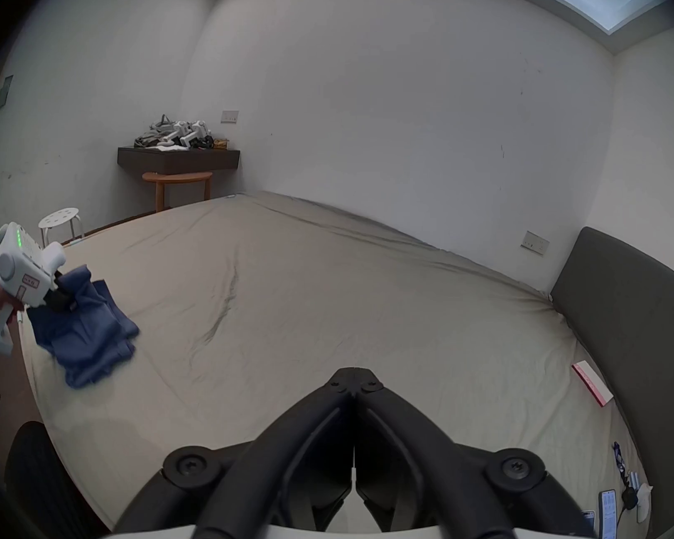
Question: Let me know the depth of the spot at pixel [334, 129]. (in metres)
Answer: Seen from the camera, the spot at pixel [334, 129] lies at a depth of 1.22 meters.

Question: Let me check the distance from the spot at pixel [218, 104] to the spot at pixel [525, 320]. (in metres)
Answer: As the crow flies, the spot at pixel [218, 104] to the spot at pixel [525, 320] is 2.35 meters.

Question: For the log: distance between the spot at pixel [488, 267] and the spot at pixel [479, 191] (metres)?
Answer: The distance from the spot at pixel [488, 267] to the spot at pixel [479, 191] is 0.45 meters.

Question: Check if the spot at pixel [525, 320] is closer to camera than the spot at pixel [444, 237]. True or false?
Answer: True.

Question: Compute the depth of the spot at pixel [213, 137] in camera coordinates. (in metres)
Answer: The spot at pixel [213, 137] lies at roughly 1.31 meters from the camera.

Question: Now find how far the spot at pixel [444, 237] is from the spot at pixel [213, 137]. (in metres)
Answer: The segment joining the spot at pixel [213, 137] and the spot at pixel [444, 237] has a length of 1.62 meters.

